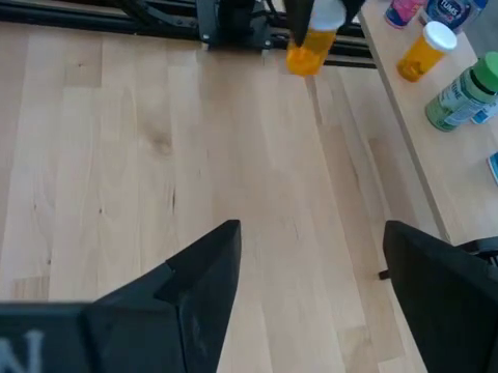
Does the medicine bottles at (486, 87) lie left or right of the jaws?
=> Right.
Robot self-check: advance 15 cm in gripper direction; still short of the medicine bottles at (486, 87)?
=> Yes.
Camera frame question: should the TCP go up or down to point at the medicine bottles at (486, 87)?
=> Up.
